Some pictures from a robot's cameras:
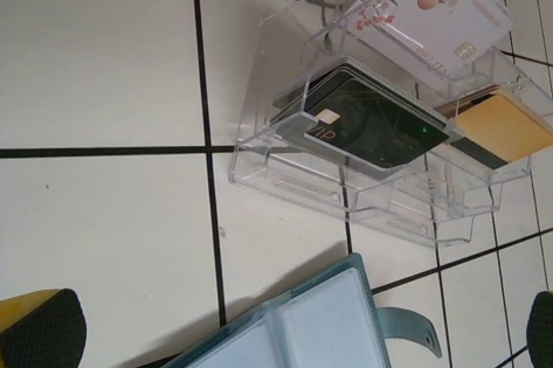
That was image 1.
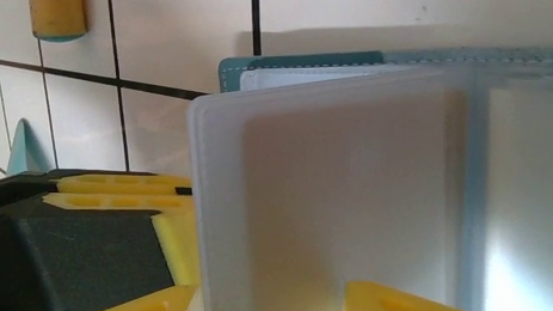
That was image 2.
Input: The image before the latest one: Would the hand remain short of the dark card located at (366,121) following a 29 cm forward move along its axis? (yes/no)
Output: no
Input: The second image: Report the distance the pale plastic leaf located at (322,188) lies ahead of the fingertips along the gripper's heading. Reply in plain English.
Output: The fingertips would come level with the pale plastic leaf located at (322,188) after a forward move of 0.7 cm.
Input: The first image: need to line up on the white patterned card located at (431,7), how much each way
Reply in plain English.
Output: The alignment correction needed for the white patterned card located at (431,7) in the gripper frame is 6.2 cm to the right and 3.2 cm up.
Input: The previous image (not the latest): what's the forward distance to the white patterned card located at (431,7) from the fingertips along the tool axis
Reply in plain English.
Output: Only counting the approach direction, the white patterned card located at (431,7) is forward of the fingertip plane by 16.4 cm.
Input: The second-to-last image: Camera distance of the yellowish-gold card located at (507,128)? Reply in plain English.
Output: The distance between the lens and the yellowish-gold card located at (507,128) is 29.0 cm.
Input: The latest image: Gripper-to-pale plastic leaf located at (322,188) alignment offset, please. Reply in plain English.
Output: In the wrist camera view, aligning the jaws with the pale plastic leaf located at (322,188) takes a move of 0.9 cm to the right and 2.3 cm up.
